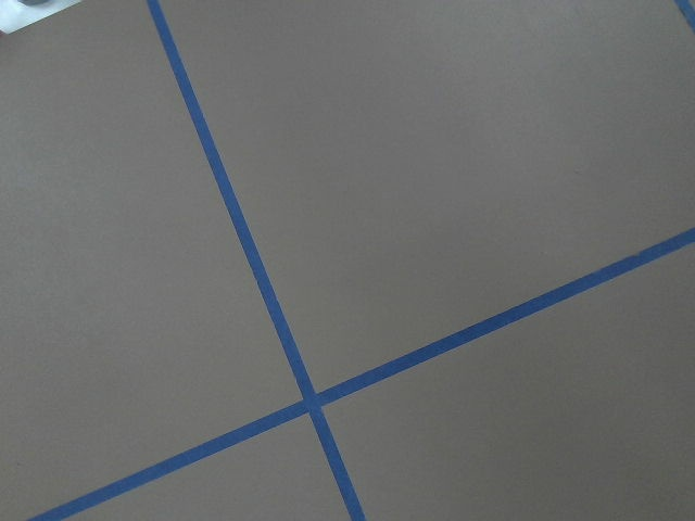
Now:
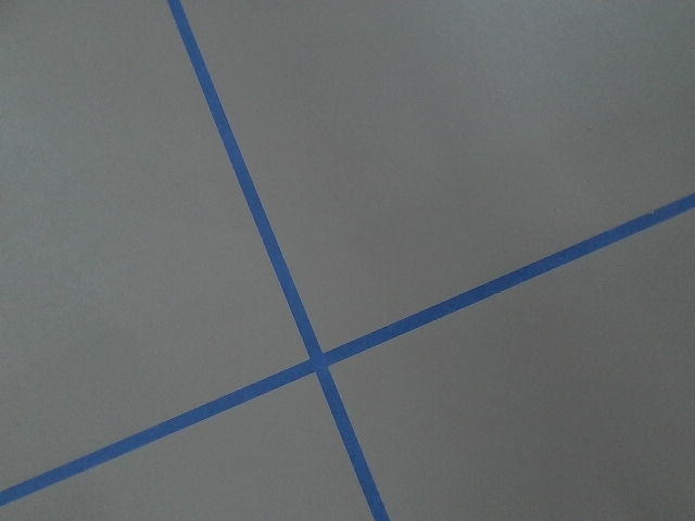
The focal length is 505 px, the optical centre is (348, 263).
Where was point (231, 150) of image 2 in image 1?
[225, 193]
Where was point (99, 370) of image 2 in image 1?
[98, 411]
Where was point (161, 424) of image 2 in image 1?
[158, 464]
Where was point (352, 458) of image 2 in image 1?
[344, 497]
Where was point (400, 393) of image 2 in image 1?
[391, 433]
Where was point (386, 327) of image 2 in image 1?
[377, 368]
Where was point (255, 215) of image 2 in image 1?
[249, 257]
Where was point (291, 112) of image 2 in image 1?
[284, 155]
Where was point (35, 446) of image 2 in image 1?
[36, 485]
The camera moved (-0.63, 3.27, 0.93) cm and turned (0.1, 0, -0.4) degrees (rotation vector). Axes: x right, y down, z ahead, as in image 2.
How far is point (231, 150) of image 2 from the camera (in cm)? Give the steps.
Match in image 1: (225, 193)
Lens distortion: small
With the camera's turn undone = (225, 193) rotated by (-0.1, 0, 0.4) degrees = (226, 193)
Disparity in y = 193 - 150 = 43 px
Pixels from centre = 193 - 263 = -70 px
Depth = (focal length * move down - pixels from centre * move ahead) / disparity = (505 * 3.27 - (-70) * 0.93) / 43 = (1651.35 - (-65.1)) / 43 = 1716.45 / 43 = 39.9 cm
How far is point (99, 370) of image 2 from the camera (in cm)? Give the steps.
Match in image 1: (98, 411)
Lens distortion: small
With the camera's turn undone = (98, 411) rotated by (-0.1, 0, 0.4) degrees = (97, 410)
Disparity in y = 410 - 370 = 40 px
Pixels from centre = 410 - 263 = 147 px
Depth = (focal length * move down - pixels from centre * move ahead) / disparity = (505 * 3.27 - 147 * 0.93) / 40 = (1651.35 - 136.71) / 40 = 1514.64 / 40 = 37.9 cm
